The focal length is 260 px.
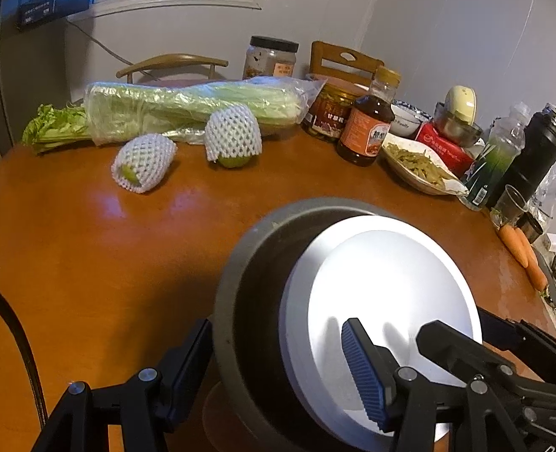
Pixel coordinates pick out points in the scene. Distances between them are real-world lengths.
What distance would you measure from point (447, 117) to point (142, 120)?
1.692ft

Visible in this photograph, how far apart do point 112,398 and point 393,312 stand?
136 mm

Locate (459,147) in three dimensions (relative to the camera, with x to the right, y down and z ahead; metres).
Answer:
(0.357, -0.168, 0.408)

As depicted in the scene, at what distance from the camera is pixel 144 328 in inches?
5.78

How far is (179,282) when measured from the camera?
0.583 feet

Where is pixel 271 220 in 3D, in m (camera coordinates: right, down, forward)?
(-0.003, -0.003, 0.127)

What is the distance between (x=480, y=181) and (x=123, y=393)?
0.513 metres

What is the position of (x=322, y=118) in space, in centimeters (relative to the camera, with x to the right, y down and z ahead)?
(6.8, -16.9, 37.6)

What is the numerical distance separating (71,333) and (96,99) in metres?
0.258

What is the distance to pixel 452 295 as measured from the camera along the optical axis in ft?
0.370

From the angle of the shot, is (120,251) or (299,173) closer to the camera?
(120,251)

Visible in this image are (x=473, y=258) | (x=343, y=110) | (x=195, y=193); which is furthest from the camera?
(x=343, y=110)

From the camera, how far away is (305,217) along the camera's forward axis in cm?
13.3

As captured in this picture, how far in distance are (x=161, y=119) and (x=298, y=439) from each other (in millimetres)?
323

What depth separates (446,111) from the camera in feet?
1.294

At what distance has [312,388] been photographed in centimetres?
7.0

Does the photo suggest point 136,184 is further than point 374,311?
Yes

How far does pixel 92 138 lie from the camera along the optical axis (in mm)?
256

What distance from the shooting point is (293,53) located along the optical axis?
41.9 cm

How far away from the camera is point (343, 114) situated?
0.360 metres

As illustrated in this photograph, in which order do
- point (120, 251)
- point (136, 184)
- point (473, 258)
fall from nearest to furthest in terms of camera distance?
1. point (120, 251)
2. point (136, 184)
3. point (473, 258)

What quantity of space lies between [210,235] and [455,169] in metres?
0.478
